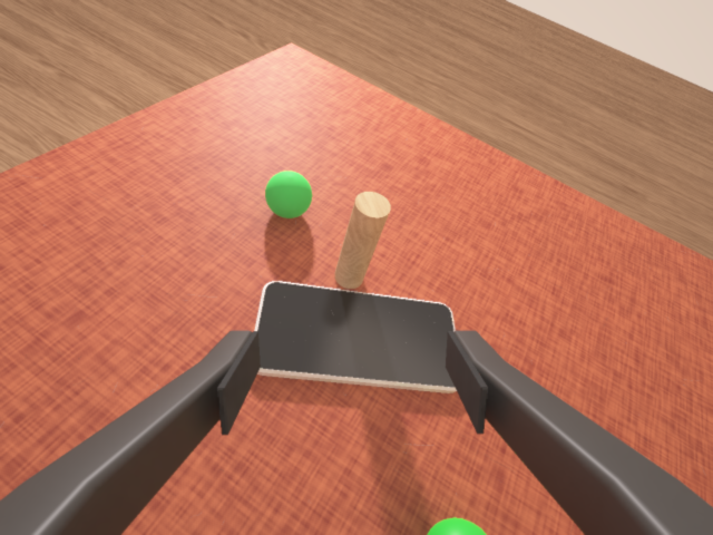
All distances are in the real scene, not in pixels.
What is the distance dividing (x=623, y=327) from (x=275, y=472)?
319 mm

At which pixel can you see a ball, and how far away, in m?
(289, 194), 0.312 m

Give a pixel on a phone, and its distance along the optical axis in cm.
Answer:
(353, 338), 27.6 cm

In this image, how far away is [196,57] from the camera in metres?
2.056

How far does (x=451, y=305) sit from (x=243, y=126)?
0.280 m

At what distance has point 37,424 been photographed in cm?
21.3

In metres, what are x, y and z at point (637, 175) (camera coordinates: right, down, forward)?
(1.661, -0.543, 2.285)

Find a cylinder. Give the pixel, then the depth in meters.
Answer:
[361, 237], 0.263 meters

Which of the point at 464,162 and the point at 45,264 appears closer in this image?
the point at 45,264

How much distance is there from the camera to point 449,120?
220.9 cm

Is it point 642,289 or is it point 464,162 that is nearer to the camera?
point 642,289

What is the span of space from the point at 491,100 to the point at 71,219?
2.634 meters

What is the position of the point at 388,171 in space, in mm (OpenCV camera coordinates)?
(34, -103, 412)

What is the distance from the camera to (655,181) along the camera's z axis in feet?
7.513

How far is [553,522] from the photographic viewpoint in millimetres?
238

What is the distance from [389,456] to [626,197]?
2421 mm

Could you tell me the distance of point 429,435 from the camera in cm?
25.4

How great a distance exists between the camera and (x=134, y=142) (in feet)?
1.178

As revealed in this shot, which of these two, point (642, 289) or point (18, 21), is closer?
point (642, 289)

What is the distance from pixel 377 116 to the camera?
0.471 meters
